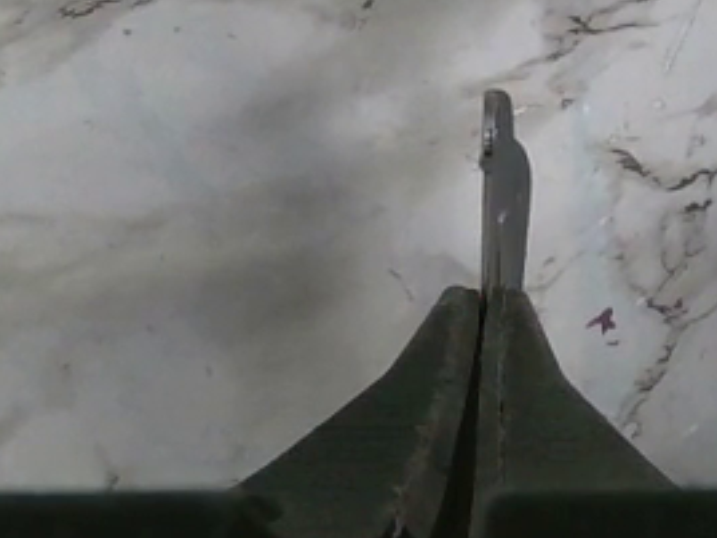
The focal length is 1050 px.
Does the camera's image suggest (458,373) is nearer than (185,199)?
Yes

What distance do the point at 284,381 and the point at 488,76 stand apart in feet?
0.215

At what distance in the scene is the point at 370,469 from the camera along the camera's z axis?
0.282 ft

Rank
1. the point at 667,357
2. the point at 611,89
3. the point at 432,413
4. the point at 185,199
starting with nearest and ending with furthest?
the point at 432,413, the point at 185,199, the point at 611,89, the point at 667,357

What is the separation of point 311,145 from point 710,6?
8.5cm

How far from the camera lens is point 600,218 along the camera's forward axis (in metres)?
0.205

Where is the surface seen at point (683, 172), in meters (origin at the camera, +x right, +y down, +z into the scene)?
(0.067, -0.020, 0.209)

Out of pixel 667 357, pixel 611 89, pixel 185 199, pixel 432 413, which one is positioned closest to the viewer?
pixel 432 413

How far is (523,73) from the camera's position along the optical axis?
18.9cm

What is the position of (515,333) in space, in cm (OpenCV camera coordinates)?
(1.8, 0.8, 12.3)

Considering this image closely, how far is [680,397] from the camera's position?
8.99 inches

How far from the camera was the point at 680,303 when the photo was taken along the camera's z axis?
0.721ft

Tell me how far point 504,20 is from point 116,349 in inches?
3.40

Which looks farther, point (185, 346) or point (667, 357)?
point (667, 357)

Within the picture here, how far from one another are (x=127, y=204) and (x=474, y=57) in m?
0.064

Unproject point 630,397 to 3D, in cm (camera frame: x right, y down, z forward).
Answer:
(5.8, 2.8, 22.3)

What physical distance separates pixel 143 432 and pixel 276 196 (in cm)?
4.5

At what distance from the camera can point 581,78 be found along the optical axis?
7.64 inches

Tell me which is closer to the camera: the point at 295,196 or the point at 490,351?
the point at 490,351

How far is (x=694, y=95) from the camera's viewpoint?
0.204 meters

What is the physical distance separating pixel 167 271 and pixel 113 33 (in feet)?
0.129

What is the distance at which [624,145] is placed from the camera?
20.2 cm

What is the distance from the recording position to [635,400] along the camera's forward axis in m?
0.224
